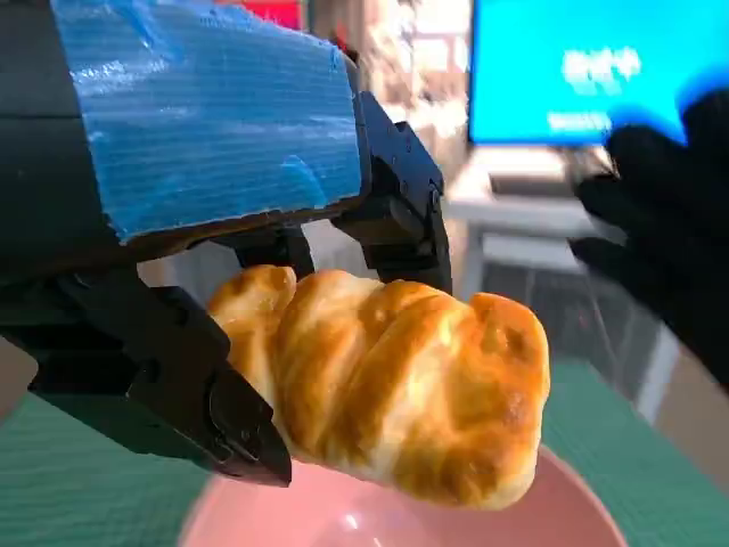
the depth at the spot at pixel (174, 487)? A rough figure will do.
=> 34 centimetres
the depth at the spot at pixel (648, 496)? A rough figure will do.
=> 33 centimetres
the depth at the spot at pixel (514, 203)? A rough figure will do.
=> 100 centimetres
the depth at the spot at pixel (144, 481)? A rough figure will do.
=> 34 centimetres
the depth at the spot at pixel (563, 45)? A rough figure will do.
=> 105 centimetres
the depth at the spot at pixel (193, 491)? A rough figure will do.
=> 33 centimetres
